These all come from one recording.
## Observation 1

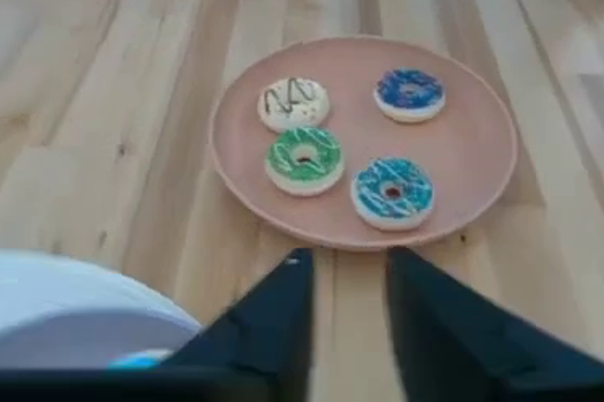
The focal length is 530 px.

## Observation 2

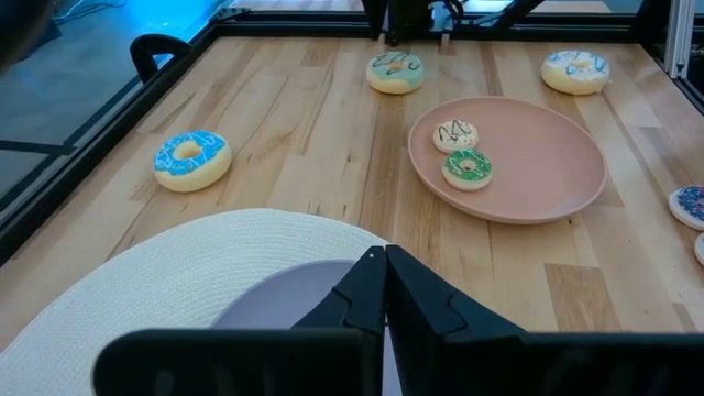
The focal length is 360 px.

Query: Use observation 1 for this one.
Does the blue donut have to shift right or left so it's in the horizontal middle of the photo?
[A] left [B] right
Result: A
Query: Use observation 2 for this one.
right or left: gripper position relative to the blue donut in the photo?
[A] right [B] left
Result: A
